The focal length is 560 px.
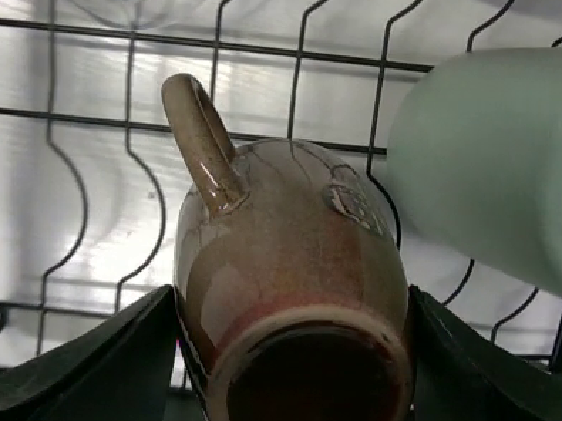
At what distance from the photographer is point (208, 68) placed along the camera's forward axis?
0.839 feet

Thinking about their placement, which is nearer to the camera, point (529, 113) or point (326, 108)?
point (529, 113)

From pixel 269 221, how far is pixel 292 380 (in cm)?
3.5

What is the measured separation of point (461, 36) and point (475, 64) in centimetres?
5.7

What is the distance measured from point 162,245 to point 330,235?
164 mm

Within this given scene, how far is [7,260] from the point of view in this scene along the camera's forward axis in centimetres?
27.7

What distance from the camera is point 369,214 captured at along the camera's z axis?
13.6 cm

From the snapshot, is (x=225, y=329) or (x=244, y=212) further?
(x=244, y=212)

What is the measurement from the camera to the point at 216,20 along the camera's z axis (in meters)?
0.25

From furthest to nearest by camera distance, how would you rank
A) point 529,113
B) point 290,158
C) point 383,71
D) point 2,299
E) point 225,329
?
point 2,299 → point 383,71 → point 290,158 → point 529,113 → point 225,329

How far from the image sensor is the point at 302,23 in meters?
0.24

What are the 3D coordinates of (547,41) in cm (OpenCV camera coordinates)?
(11.6, -7.3, 23.9)

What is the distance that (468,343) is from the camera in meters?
0.10

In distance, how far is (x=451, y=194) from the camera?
0.17m

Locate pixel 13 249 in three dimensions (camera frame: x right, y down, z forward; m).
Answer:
(-0.129, 0.019, 0.276)

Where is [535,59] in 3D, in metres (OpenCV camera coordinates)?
(0.072, -0.043, 0.157)

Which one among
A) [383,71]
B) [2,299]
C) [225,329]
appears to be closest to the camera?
[225,329]

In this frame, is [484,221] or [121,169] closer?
[484,221]

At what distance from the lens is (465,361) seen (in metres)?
0.09

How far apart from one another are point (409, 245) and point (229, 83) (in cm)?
11.2

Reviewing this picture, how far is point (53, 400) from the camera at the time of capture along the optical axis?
80mm

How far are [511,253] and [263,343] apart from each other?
0.07 m

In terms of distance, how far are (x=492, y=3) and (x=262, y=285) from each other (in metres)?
0.19
